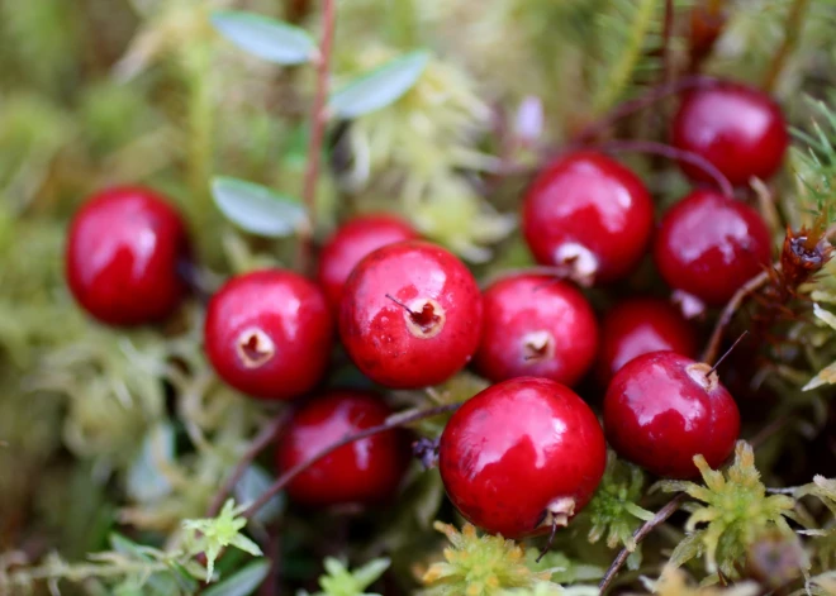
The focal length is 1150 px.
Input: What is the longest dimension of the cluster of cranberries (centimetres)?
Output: About 5.6 centimeters
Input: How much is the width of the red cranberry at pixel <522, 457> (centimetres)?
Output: About 1.2 centimeters
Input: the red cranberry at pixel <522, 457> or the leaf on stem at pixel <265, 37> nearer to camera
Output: The red cranberry
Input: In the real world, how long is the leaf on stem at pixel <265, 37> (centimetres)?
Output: About 1.0 centimeters
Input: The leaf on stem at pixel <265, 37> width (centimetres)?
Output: About 0.4 centimeters
